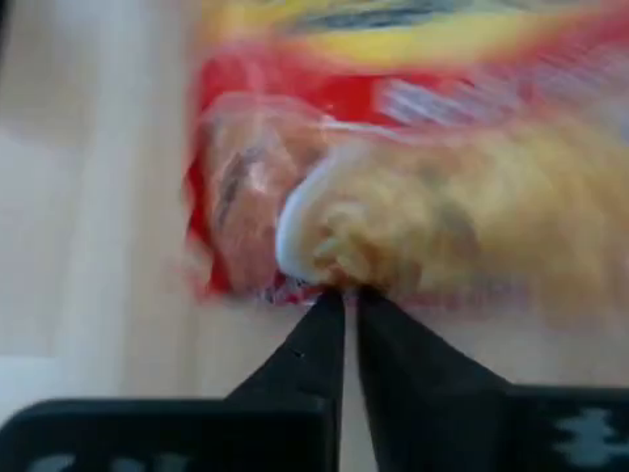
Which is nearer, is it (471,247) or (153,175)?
(471,247)

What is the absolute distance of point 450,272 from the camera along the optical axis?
109 millimetres

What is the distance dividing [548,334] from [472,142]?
5.4 cm

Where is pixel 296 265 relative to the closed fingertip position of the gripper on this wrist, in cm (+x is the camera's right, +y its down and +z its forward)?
(-1.2, -1.1, 0.1)

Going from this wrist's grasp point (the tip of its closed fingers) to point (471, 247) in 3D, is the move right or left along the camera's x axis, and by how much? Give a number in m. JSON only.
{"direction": "right", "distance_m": 0.032}

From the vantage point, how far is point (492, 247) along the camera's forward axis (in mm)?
109

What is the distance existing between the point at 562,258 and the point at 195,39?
0.430ft

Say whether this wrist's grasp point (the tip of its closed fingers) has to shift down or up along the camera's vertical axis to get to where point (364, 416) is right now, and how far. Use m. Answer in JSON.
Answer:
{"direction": "down", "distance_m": 0.026}

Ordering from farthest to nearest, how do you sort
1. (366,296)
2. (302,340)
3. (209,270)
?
(209,270), (366,296), (302,340)

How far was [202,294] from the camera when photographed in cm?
12.2

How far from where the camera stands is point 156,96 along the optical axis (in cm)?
14.1

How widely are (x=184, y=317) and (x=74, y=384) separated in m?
0.039

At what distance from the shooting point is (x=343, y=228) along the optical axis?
0.108 metres

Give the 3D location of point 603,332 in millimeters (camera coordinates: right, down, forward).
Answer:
(71, 24, 105)

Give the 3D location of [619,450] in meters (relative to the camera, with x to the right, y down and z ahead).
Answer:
(0.026, 0.018, 0.036)

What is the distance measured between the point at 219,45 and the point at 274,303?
8.6 cm

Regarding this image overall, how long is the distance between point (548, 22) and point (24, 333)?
18.3 cm

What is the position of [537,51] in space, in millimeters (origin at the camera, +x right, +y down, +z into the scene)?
(63, -52, 120)

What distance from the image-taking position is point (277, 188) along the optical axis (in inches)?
4.61

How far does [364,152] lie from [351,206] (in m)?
0.018

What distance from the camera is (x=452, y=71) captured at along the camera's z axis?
0.123 m

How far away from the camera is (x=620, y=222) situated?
10.8cm

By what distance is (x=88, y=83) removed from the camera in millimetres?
148

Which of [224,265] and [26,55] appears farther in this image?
[26,55]

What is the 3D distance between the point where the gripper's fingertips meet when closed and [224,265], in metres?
0.036

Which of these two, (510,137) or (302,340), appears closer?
(302,340)

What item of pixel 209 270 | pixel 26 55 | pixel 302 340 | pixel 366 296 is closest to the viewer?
pixel 302 340
